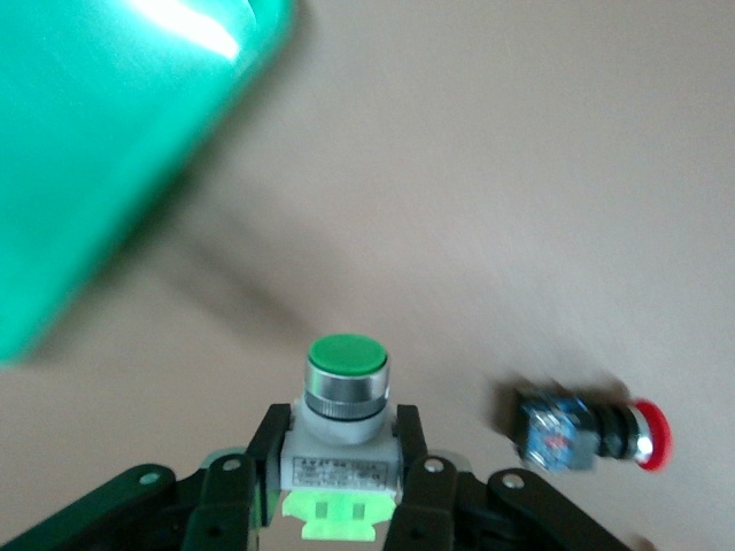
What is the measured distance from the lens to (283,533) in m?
0.276

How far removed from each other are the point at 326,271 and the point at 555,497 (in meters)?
0.162

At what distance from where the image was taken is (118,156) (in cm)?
22.0

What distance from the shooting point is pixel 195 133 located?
20.3 centimetres

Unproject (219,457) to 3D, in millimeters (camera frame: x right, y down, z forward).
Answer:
(-41, 48, 120)

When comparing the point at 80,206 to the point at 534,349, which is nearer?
the point at 80,206

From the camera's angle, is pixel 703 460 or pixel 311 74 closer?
pixel 311 74

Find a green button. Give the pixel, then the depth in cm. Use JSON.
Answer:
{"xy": [346, 396], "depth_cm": 13.1}

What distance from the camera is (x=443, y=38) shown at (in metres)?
0.216

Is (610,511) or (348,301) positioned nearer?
(348,301)

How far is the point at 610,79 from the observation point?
0.223 meters

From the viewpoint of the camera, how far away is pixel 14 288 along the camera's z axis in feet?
0.766

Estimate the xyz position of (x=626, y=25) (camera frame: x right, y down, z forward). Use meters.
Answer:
(0.126, -0.125, 0.217)

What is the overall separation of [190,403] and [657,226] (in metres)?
0.279

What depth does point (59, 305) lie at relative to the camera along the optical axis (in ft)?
0.721

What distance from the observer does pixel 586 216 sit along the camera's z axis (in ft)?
0.780

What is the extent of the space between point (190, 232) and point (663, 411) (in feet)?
0.957

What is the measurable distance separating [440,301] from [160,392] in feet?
0.548
